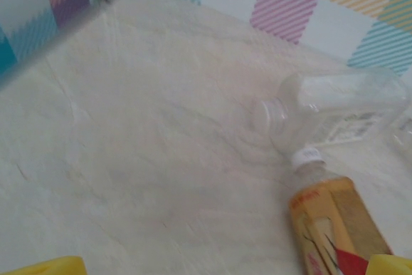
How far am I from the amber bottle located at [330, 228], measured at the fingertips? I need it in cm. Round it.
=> 16
